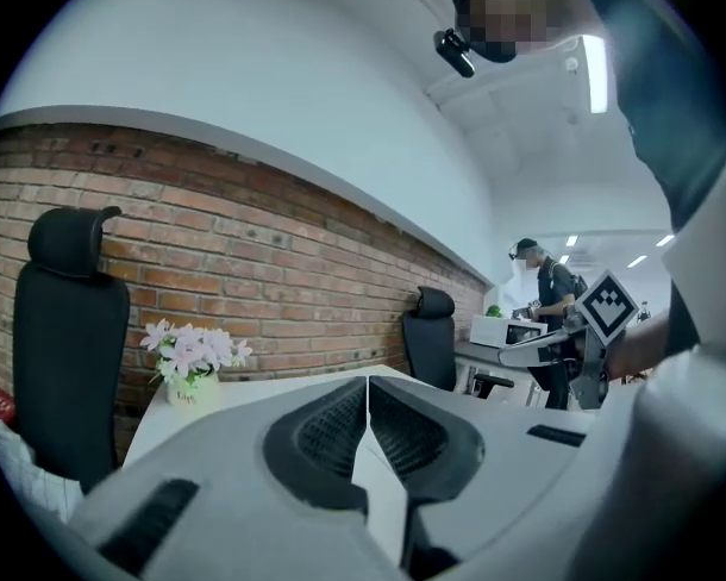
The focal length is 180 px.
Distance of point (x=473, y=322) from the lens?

144.9 cm

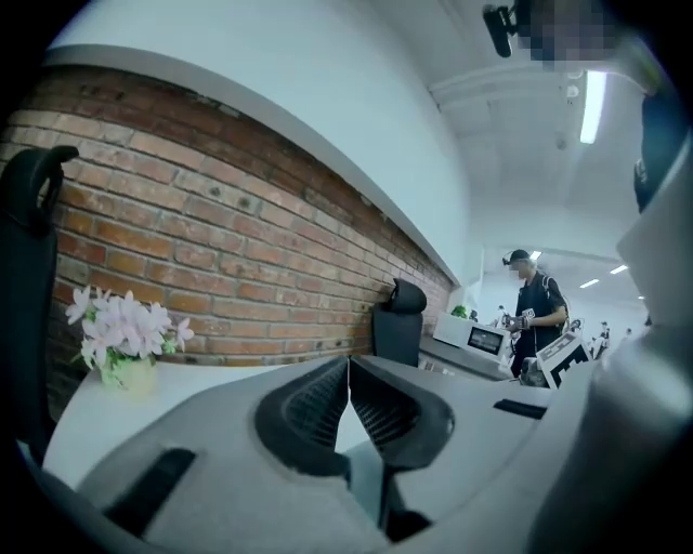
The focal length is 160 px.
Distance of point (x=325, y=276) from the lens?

61.8 cm

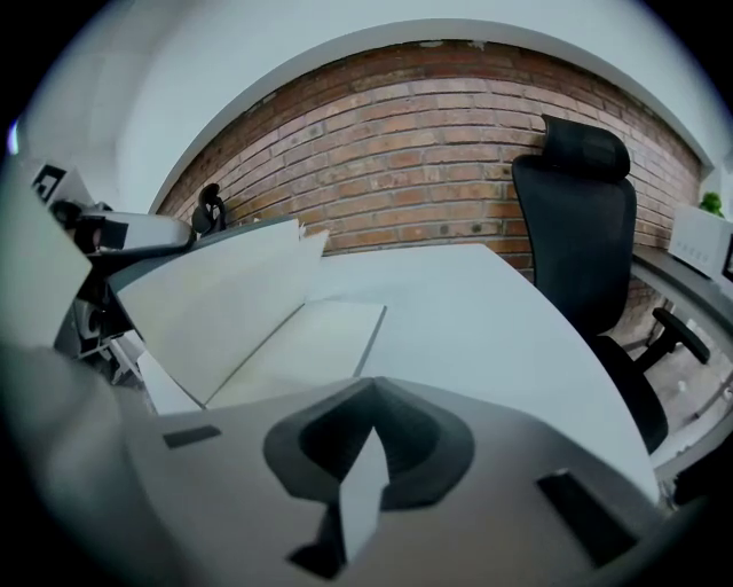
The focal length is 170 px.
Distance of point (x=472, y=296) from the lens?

23.6 cm

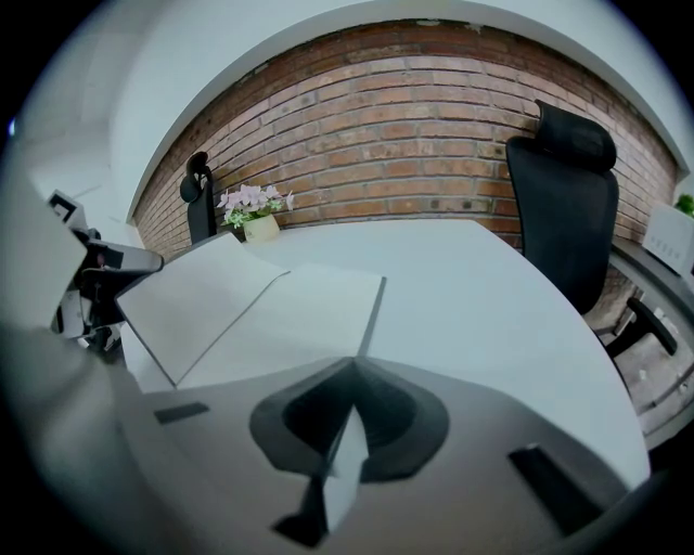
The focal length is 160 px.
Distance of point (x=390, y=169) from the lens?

45.6 cm

